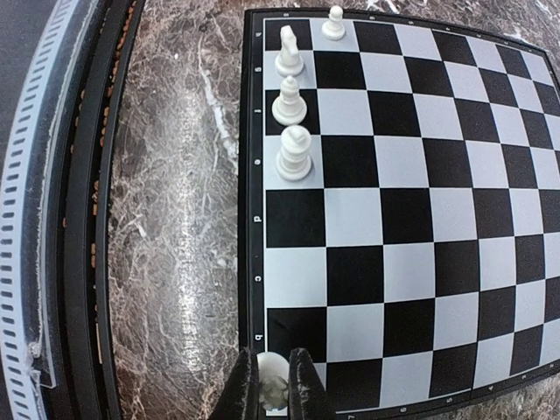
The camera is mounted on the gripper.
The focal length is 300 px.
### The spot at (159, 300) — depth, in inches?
Approximately 7 inches.

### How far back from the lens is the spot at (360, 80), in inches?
Close to 7 inches.

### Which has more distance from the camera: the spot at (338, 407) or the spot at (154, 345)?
I'd go with the spot at (154, 345).

